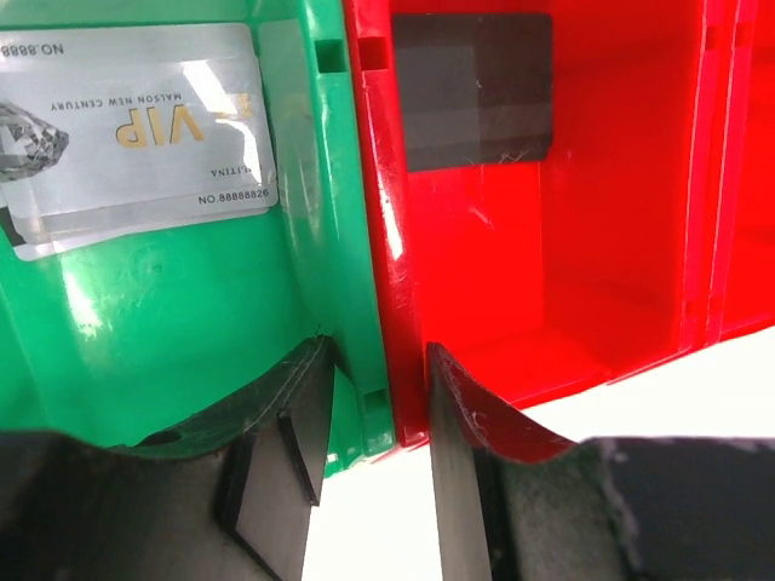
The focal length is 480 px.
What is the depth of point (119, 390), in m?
0.181
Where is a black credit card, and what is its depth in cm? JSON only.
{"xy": [472, 102], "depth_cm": 19.2}
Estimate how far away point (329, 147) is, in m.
0.115
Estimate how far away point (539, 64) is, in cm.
19.7
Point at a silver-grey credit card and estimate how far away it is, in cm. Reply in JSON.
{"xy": [135, 134], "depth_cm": 15.6}
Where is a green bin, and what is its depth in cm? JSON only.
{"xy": [183, 315], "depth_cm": 18.2}
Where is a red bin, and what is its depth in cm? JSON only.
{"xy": [581, 279], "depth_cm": 20.9}
